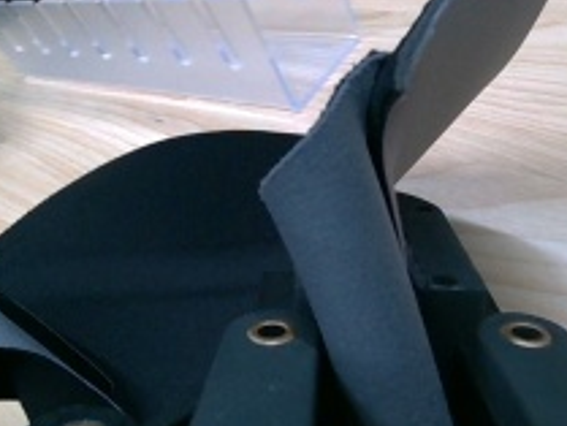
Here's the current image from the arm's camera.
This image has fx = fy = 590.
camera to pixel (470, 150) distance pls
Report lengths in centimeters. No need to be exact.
Roughly 24 centimeters.

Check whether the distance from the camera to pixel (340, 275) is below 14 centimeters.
Yes.

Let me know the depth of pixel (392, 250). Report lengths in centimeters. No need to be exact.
Roughly 7 centimeters.

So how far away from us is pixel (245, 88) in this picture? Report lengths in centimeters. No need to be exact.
Roughly 31 centimeters.

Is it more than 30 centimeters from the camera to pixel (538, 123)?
No.

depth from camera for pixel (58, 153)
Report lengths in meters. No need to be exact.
Roughly 0.38 meters.

